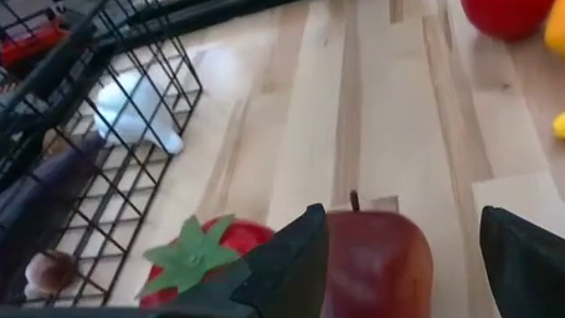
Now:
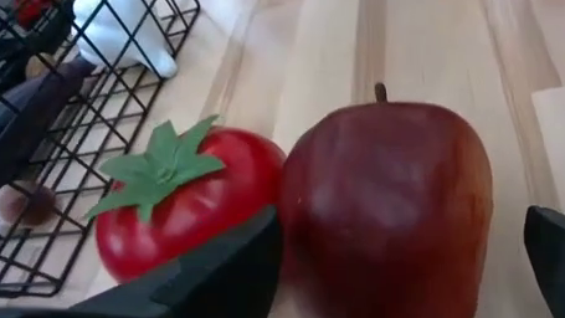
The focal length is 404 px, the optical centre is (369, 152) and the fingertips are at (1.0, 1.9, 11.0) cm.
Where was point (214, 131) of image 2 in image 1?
[230, 225]
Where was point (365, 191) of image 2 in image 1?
[342, 281]
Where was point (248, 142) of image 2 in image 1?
[256, 235]
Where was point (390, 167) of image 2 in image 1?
[359, 262]
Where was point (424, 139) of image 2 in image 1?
[383, 242]
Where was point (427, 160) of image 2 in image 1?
[385, 258]
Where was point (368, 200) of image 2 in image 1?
[344, 287]
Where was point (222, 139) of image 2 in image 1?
[237, 232]
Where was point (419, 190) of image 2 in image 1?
[378, 280]
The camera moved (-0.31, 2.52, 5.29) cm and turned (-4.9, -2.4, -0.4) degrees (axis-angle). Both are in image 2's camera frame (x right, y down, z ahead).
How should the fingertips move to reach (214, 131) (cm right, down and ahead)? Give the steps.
Match in image 1: (230, 225)
Lens distortion: small
Corrected for the turn = (230, 225) rotated by (4.9, 2.4, 0.4) degrees = (250, 188)
Disparity in y = 188 - 131 = 57 px
Pixels from centre = 188 - 152 = 36 px
Depth = (focal length · move down - pixels from centre · move ahead) / disparity = (404 · 2.52 - 36 · 5.29) / 57 = (1018.08 - 190.44) / 57 = 827.64 / 57 = 14.5 cm
Right of the camera = (x - centre x) · depth / focal length = (214 - 369) · 14.5 / 404 = -5.6 cm
Down from the camera = (y - centre y) · depth / focal length = (131 - 152) · 14.5 / 404 = -0.8 cm
From the fingertips = (right, down, depth) - fingertips = (-5.6, -0.8, 14.5) - (1.0, 1.9, 11.0) = (-6.6, -2.7, 3.5) cm
Would closing now pinch that exact spot? no
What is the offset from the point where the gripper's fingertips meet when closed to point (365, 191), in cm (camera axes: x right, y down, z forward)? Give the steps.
Match in image 1: (342, 281)
Lens distortion: small
Corrected for the turn = (342, 281) rotated by (4.9, 2.4, 0.4) degrees = (359, 244)
Disparity in y = 244 - 191 = 53 px
Pixels from centre = 244 - 152 = 92 px
Depth = (focal length · move down - pixels from centre · move ahead) / disparity = (404 · 2.52 - 92 · 5.29) / 53 = (1018.08 - 486.68) / 53 = 531.4 / 53 = 10.0 cm
Right of the camera = (x - centre x) · depth / focal length = (365 - 369) · 10.0 / 404 = -0.1 cm
Down from the camera = (y - centre y) · depth / focal length = (191 - 152) · 10.0 / 404 = 1.0 cm
From the fingertips = (right, down, depth) - fingertips = (-0.1, 1.0, 10.0) - (1.0, 1.9, 11.0) = (-1.1, -0.9, -1.0) cm
Would closing now pinch that exact spot? maybe
